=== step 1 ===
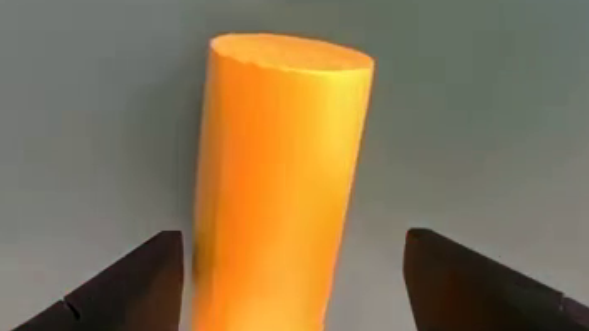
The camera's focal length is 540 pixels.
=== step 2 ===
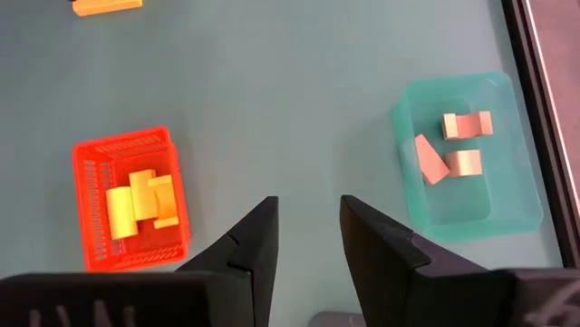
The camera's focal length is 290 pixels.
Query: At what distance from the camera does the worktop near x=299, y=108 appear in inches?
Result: 15.8 inches
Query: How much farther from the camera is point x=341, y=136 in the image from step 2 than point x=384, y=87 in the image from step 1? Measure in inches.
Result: 11.0 inches
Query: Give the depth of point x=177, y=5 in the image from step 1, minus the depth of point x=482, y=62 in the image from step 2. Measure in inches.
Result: -11.8 inches
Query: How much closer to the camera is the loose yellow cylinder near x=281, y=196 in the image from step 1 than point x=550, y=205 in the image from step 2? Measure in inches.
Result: 11.3 inches
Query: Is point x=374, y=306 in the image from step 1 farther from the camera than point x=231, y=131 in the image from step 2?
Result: No
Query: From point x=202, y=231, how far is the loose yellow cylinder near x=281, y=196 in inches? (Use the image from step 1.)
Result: 0.8 inches
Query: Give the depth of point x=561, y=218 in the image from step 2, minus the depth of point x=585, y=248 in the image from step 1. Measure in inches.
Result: 9.4 inches
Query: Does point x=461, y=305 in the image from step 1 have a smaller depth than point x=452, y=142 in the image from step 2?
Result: Yes
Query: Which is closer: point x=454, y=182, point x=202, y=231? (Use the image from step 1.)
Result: Point x=202, y=231
